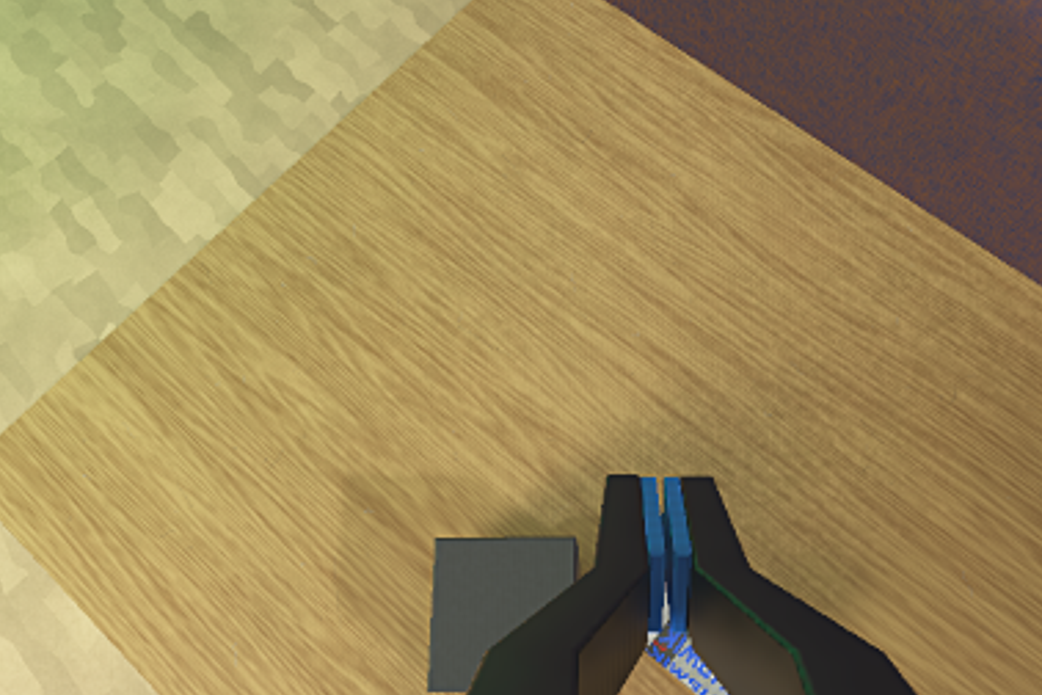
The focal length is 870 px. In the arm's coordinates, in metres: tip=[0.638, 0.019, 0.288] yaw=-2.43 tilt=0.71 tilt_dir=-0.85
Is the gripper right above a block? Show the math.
Block: pixel (489, 597)
Going straight down, the gripper lands at: (625, 593)
Error right in the picture ≈ -0.050 m
Error up in the picture ≈ -0.002 m
Picture right, in the arm's axes = (cos(yaw), sin(yaw)) = (cos(-2.43), sin(-2.43)) = (-0.757, -0.653)
Picture up, in the arm's axes = (-sin(yaw), cos(yaw)) = (0.653, -0.757)
Move = error right * picture right + error up * picture up = -0.050 * (-0.757, -0.653) + (-0.002) * (0.653, -0.757) = (0.037, 0.034) m
Target = tip + move = (0.638, 0.019) + (0.037, 0.034) = (0.675, 0.053) m
Length of the move = sqrt(0.037^2 + 0.034^2) = 0.050 m
Lined up (within 0.02 m)? 0.050 >= 0.02, so no
